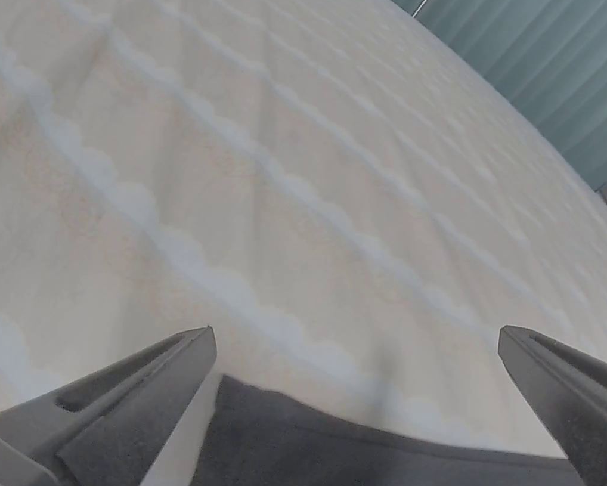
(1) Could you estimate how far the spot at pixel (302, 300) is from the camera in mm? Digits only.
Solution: 150
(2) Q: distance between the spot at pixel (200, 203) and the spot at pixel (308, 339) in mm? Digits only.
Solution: 82
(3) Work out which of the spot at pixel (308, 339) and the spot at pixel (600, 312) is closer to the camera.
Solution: spot at pixel (308, 339)
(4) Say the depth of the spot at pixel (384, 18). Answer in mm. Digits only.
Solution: 576
